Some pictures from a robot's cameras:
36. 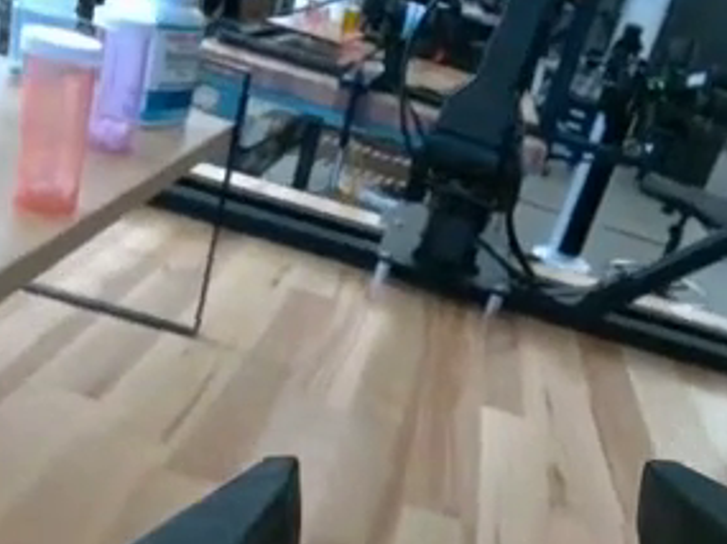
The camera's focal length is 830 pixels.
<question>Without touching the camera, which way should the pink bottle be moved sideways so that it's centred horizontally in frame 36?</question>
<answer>Right</answer>
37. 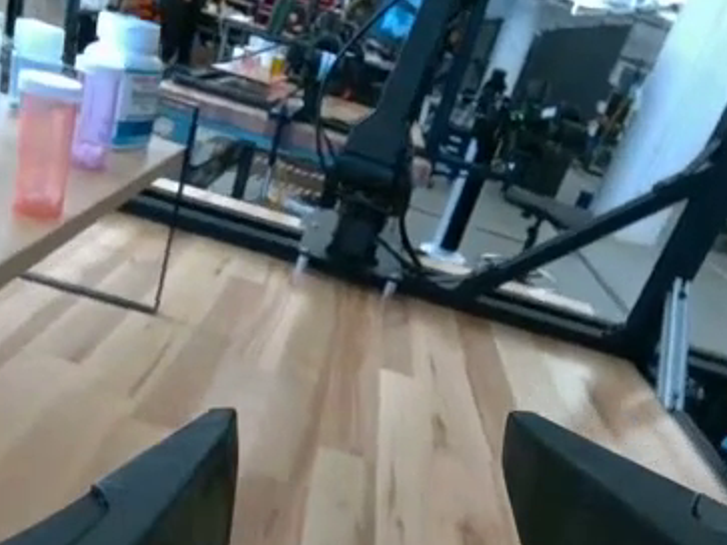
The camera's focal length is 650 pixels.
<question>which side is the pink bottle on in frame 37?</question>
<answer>Left</answer>
